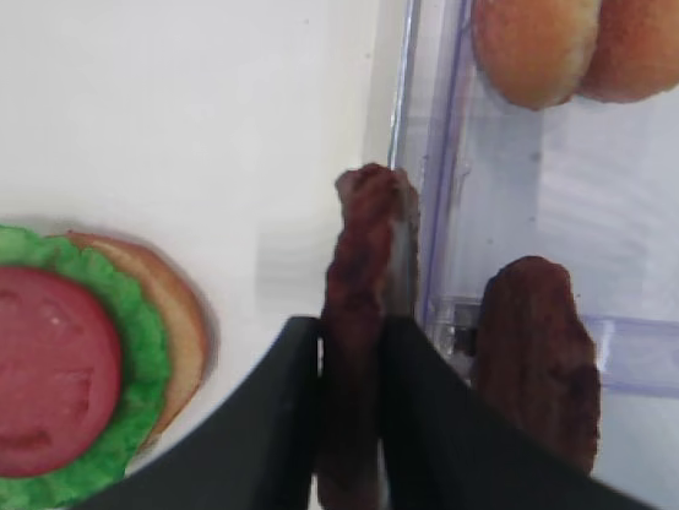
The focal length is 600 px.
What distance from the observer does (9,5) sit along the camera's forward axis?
0.237 m

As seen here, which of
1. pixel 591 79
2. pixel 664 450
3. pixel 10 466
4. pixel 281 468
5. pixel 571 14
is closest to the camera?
pixel 281 468

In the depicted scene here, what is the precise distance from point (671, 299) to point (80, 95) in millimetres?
266

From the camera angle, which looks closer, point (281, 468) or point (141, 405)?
point (281, 468)

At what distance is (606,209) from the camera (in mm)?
258

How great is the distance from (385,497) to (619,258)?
18.9 cm

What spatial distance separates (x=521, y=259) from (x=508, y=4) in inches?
3.41

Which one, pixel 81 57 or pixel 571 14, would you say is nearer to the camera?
pixel 571 14

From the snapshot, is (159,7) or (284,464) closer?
(284,464)

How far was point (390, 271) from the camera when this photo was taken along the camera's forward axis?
11.6 centimetres

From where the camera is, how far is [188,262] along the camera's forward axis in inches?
10.04

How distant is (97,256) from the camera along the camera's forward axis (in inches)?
9.08

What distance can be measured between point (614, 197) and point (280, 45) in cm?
15.6

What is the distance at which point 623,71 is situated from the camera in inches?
7.38

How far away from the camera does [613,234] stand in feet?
0.854

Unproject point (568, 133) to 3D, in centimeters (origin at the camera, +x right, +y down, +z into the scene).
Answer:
(9.7, -5.2, 25.3)

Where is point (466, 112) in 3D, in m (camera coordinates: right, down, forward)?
(0.054, -0.060, 0.250)

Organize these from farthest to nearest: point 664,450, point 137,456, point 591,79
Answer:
point 664,450 > point 137,456 > point 591,79

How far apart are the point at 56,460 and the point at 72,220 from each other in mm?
94

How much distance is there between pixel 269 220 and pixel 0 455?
13.4 centimetres

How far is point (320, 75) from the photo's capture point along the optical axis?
0.245 metres

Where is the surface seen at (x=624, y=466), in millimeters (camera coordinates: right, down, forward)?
(130, 97, 277)

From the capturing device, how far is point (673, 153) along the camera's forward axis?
25.5cm
